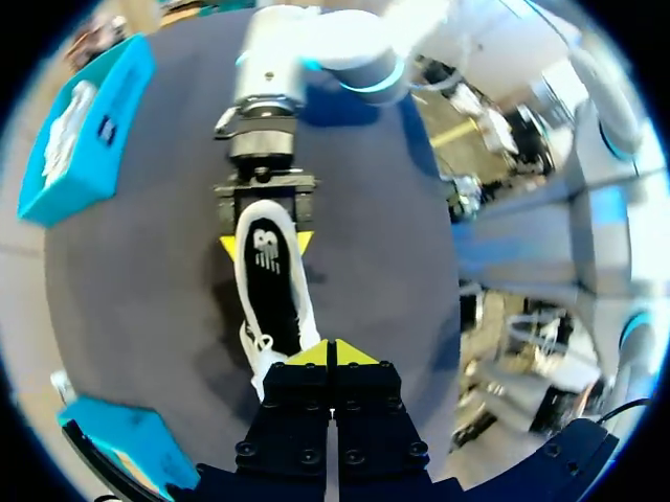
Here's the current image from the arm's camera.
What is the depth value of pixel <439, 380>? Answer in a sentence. I'd say 38.4 centimetres.
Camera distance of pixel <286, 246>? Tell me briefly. Somewhere near 27.8 centimetres.
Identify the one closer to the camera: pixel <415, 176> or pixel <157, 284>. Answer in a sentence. Pretty sure it's pixel <157, 284>.
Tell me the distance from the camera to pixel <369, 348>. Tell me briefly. 34.6 centimetres from the camera.
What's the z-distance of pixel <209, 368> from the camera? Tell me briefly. Around 27.8 centimetres.
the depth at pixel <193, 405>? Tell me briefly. Looks like 26.0 centimetres.
